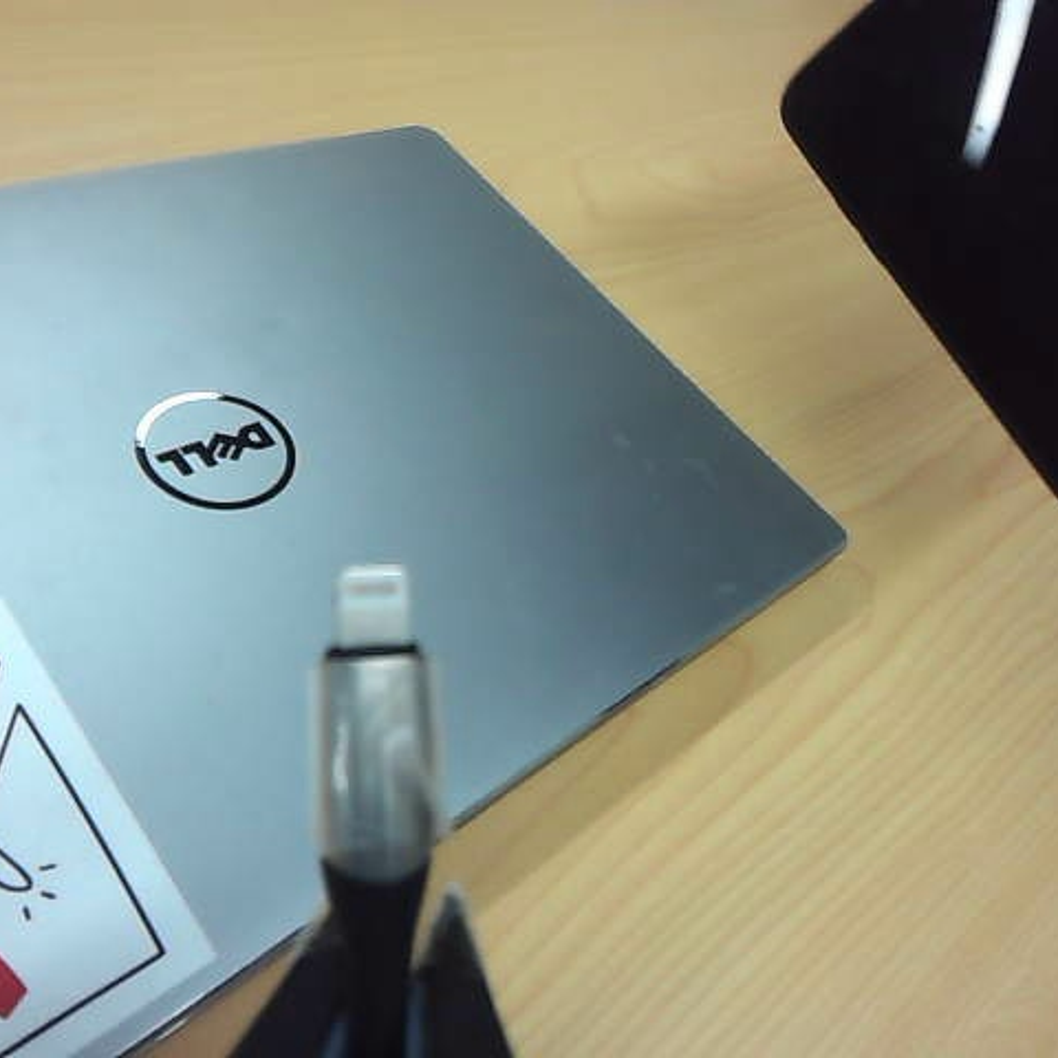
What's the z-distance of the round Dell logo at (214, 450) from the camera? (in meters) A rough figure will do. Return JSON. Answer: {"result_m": 0.26}
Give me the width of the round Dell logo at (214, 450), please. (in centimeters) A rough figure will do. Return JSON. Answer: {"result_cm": 4}
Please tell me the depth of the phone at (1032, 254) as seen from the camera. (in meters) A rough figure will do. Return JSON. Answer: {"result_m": 0.28}
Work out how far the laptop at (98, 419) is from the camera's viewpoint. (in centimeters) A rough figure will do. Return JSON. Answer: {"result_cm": 26}
